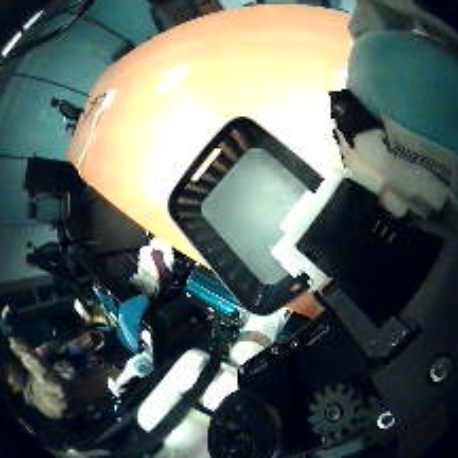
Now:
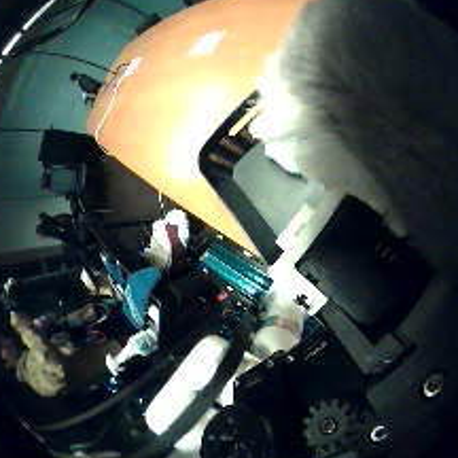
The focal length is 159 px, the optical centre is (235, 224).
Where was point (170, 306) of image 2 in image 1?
[161, 330]
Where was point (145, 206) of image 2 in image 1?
[128, 237]
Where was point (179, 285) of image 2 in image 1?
[167, 310]
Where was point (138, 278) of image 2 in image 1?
[130, 306]
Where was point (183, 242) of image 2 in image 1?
[169, 267]
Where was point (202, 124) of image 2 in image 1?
[173, 162]
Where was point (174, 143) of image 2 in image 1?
[150, 180]
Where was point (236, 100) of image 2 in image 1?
[201, 140]
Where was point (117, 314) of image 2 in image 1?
[113, 341]
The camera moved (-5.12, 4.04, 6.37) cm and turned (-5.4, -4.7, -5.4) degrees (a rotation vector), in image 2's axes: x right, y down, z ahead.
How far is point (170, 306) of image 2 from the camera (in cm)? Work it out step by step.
Match in image 1: (161, 330)
Lens distortion: too large to triangulate
Estimated depth ≈ 55.5 cm
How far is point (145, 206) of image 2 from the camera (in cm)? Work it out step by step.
Match in image 1: (128, 237)
Lens distortion: too large to triangulate
Estimated depth ≈ 208.0 cm
